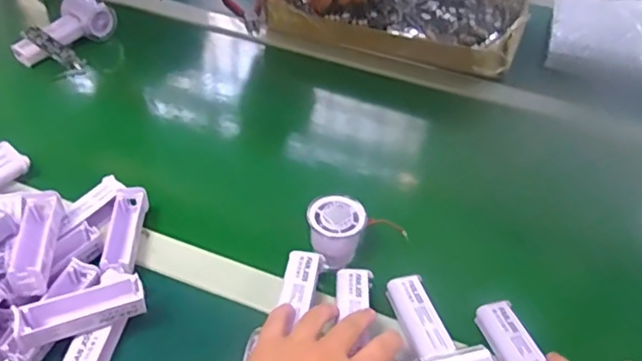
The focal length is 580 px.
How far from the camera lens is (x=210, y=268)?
1.892 ft

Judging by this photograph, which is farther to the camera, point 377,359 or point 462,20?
point 462,20

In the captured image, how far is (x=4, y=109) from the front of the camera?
5.964 ft

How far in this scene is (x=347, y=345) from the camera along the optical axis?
425mm

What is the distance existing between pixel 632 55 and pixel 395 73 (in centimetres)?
33.7

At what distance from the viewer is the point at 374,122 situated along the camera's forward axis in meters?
2.871

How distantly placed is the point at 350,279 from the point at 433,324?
8.6cm

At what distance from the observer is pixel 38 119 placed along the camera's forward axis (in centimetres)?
188.1

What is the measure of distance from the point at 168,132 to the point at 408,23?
1342 mm

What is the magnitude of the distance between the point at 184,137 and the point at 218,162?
0.489 ft

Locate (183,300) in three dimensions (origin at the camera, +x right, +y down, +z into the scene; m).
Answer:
(-0.129, 0.113, 0.543)

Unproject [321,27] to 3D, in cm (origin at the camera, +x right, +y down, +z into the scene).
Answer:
(0.0, -22.7, 86.4)

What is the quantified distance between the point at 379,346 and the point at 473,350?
8.9 centimetres

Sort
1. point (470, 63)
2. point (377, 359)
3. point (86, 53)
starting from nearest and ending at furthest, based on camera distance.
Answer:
point (377, 359) → point (470, 63) → point (86, 53)

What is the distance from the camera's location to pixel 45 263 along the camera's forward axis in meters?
0.513

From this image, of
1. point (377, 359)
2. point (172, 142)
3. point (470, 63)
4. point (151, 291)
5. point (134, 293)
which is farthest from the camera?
point (172, 142)

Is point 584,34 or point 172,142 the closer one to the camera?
point 584,34

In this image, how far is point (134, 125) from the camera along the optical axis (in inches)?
79.86

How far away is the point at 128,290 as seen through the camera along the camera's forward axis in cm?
49.5

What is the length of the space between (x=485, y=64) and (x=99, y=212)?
0.528m

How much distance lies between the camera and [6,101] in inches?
71.19

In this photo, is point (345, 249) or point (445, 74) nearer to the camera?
point (345, 249)

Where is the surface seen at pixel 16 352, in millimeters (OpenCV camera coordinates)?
(-244, 138, 464)
